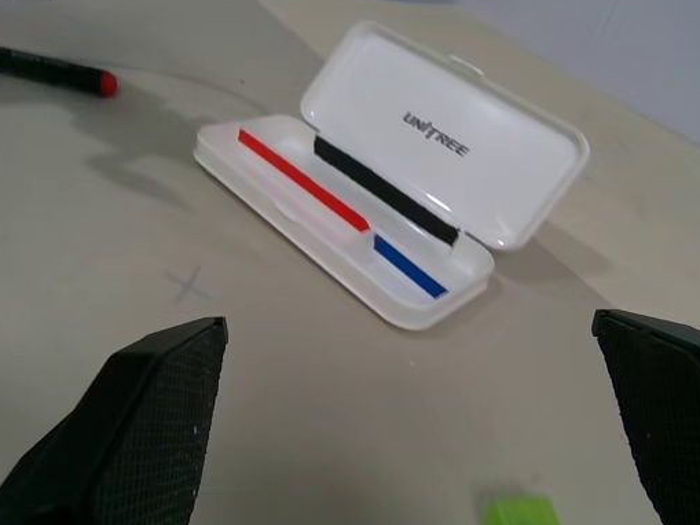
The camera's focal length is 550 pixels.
[request] How far from the camera would you say the spot at pixel (3, 73) is?
A. 73.5 centimetres B. 38.7 centimetres
[reply] B. 38.7 centimetres
[request] how far away is the spot at pixel (548, 123) from the camera in this shot
A. 27.8 centimetres B. 57.4 centimetres
[reply] A. 27.8 centimetres
[request] Give me the depth of the spot at pixel (352, 204).
A. 88.7 centimetres B. 33.3 centimetres C. 54.4 centimetres D. 20.4 centimetres
[reply] B. 33.3 centimetres
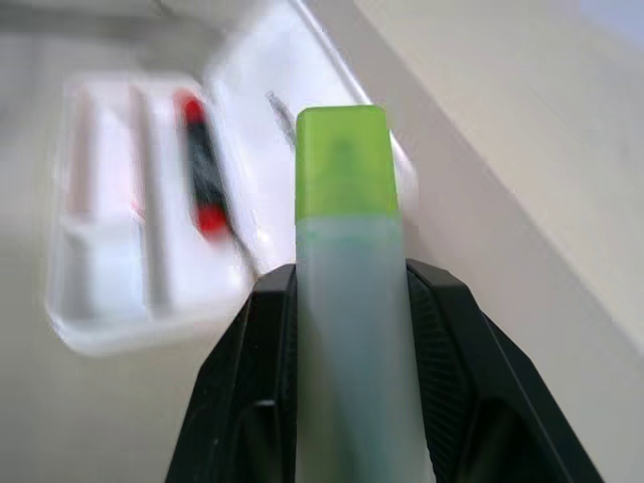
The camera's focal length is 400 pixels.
[request] How far from the camera would you say the spot at pixel (365, 221) is?
A. 9.0 centimetres B. 18.6 centimetres C. 38.6 centimetres
[reply] A. 9.0 centimetres
[request] how far away is the spot at pixel (319, 328) from the camera in this shot
A. 8.3 centimetres B. 12.7 centimetres
[reply] A. 8.3 centimetres
[request] Give me the depth of the spot at pixel (353, 271).
A. 14.6 centimetres B. 8.6 centimetres
[reply] B. 8.6 centimetres
